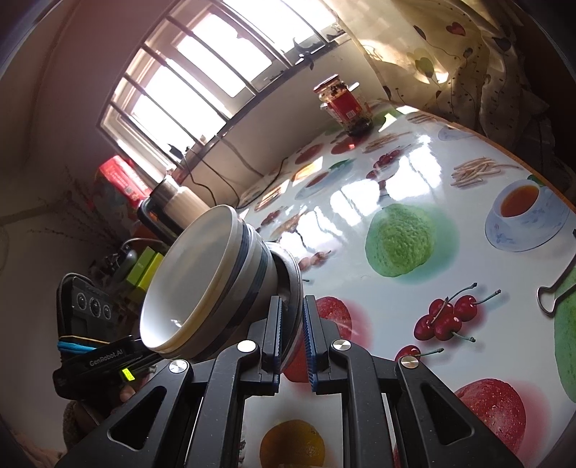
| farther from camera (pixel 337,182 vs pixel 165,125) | pixel 165,125 |
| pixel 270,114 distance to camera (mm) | 619 |
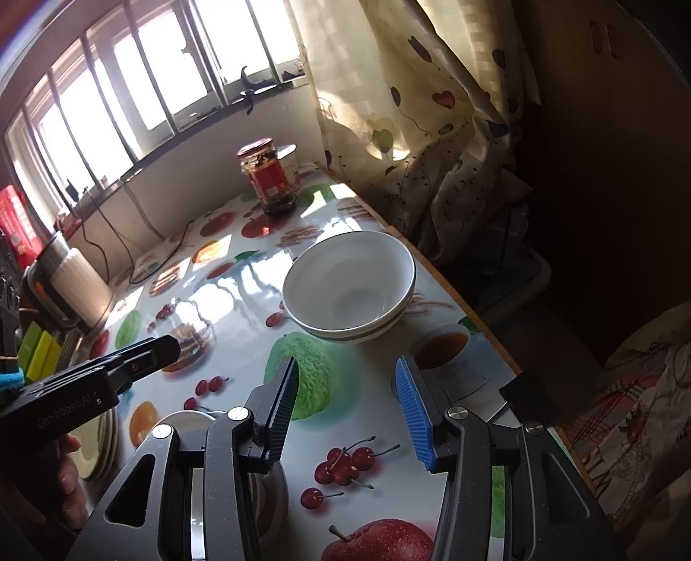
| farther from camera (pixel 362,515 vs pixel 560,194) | pixel 560,194 |
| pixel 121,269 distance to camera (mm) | 581 |
